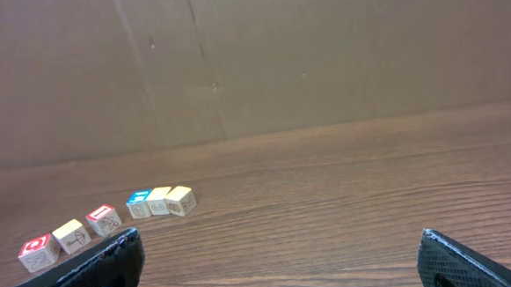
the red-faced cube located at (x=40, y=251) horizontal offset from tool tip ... Left 0.311 m
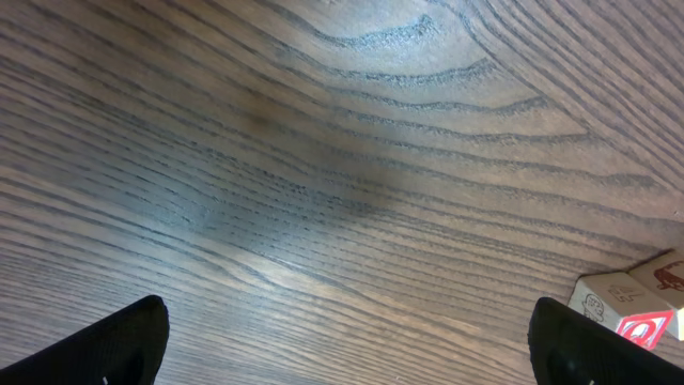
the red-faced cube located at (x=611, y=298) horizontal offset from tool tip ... Right 0.144 m
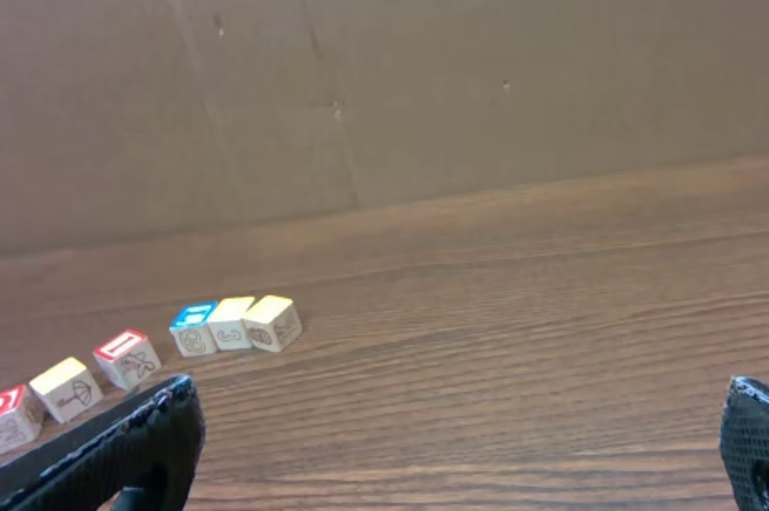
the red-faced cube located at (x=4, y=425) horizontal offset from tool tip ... Left 0.314 m
